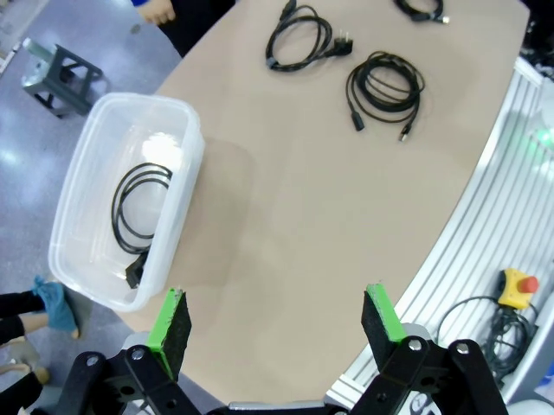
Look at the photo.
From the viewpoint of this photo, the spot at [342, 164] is 52 cm away.
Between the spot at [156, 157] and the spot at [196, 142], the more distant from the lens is the spot at [156, 157].
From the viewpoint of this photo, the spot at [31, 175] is 165 cm away.
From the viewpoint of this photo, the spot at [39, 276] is 141 cm away.
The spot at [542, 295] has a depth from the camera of 57 cm.
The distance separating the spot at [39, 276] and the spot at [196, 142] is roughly 162 cm.
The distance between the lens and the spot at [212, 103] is 56 cm.
